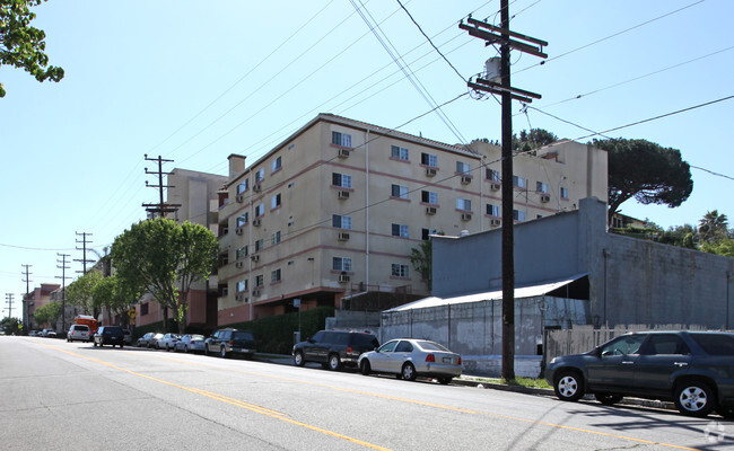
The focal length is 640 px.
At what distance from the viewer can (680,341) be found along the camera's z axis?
13.1 m

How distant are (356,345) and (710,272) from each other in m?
17.1

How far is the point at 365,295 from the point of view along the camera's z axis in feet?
136

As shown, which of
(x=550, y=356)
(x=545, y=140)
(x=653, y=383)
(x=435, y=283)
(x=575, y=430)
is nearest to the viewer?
(x=575, y=430)

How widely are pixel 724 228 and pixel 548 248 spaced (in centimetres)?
5228

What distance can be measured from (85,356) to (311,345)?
10.00 m

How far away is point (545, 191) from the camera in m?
56.5

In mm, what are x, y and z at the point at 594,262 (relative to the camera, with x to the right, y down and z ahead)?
(8874, 1431, 24969)

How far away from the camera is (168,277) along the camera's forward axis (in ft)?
176

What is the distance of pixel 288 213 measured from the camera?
156 ft

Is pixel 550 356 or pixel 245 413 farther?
pixel 550 356

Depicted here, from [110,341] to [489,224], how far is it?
2989 cm

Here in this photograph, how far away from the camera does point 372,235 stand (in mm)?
45312

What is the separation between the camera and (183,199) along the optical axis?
69.6 metres

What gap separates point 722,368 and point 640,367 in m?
1.62

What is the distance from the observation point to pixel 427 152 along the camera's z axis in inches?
1938

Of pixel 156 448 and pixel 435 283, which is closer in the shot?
pixel 156 448

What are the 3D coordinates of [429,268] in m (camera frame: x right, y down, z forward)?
(4.49, 3.12, 45.88)

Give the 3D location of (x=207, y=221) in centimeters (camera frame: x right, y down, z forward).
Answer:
(-1714, -42, 6869)

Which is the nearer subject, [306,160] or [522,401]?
[522,401]

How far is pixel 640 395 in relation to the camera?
13375 millimetres

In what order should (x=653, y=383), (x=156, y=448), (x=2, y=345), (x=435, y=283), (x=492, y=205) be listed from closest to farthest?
(x=156, y=448) → (x=653, y=383) → (x=435, y=283) → (x=2, y=345) → (x=492, y=205)

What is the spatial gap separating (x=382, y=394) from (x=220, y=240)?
49706 mm
